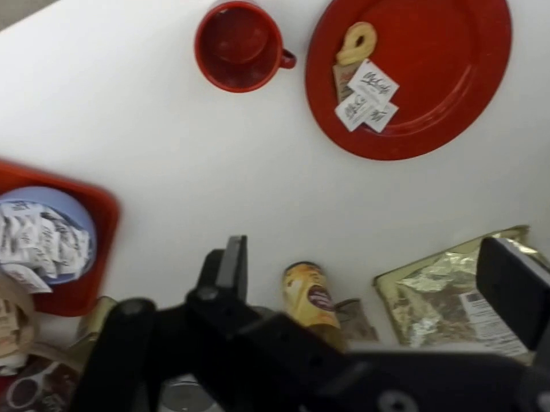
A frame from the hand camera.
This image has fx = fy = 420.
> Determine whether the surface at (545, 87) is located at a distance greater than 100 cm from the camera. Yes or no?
No.
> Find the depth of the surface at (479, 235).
69.7 cm.
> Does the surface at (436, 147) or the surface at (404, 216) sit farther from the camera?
The surface at (404, 216).
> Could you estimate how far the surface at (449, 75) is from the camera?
53.1 cm.
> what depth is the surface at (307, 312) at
60.5 cm.
